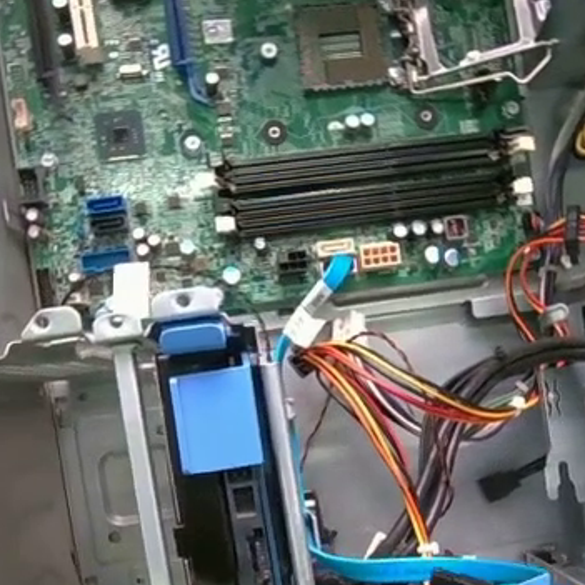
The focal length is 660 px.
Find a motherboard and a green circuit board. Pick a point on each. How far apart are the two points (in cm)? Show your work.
Motherboard: pixel (232, 134), depth ≈ 31.0 cm
Green circuit board: pixel (262, 112), depth ≈ 31.2 cm
Offset in the image plane ≈ 1.8 cm
Depth offset = 31.2 - 31.0 = 0.2 cm
Total distance = √(offset in the image plane² + depth offset²) = √(1.8² + 0.2²) = 1.8 cm
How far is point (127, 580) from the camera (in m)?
0.319
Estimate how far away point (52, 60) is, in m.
0.297
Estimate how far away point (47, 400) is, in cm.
30.8
